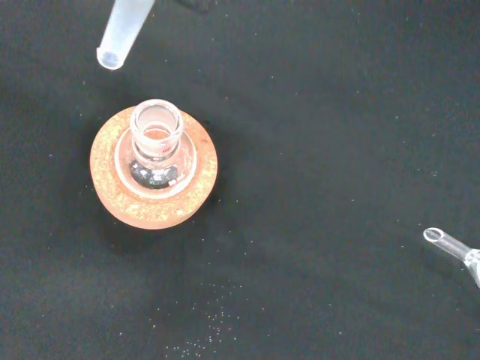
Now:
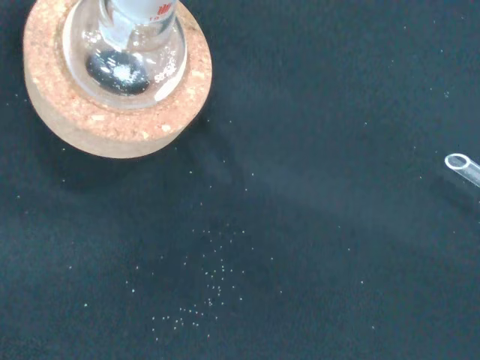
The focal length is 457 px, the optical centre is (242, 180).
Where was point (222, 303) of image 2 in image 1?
[220, 340]
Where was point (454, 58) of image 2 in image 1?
[445, 141]
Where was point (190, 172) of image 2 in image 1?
[203, 239]
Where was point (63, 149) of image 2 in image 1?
[114, 223]
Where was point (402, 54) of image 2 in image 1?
[392, 141]
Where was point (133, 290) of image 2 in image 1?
[154, 326]
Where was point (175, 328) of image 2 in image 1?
[182, 356]
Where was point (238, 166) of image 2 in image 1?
[241, 235]
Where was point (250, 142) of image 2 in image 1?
[251, 216]
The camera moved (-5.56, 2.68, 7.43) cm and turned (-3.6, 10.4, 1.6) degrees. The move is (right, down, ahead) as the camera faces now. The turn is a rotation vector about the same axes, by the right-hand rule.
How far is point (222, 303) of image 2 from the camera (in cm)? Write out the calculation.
Match in image 1: (220, 340)
Lens distortion: small
With the camera's turn undone = (220, 340) rotated by (3.6, -10.4, -1.6) degrees = (141, 314)
Disparity in x = 141 - 222 = -81 px
Pixels from centre = 141 - 242 = -101 px
Depth = (focal length × move right - pixels from centre × move ahead) / disparity = (457 × (-5.56) - (-101) × 7.43) / (-81) = (-2540.92 - (-750.43)) / (-81) = -1790.49 / (-81) = 22.1 cm
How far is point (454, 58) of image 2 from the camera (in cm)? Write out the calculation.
Match in image 1: (445, 141)
Lens distortion: small
With the camera's turn undone = (445, 141) rotated by (3.6, -10.4, -1.6) degrees = (352, 111)
Disparity in x = 352 - 454 = -102 px
Pixels from centre = 352 - 242 = 110 px
Depth = (focal length × move right - pixels from centre × move ahead) / disparity = (457 × (-5.56) - 110 × 7.43) / (-102) = (-2540.92 - 817.3) / (-102) = -3358.22 / (-102) = 32.9 cm
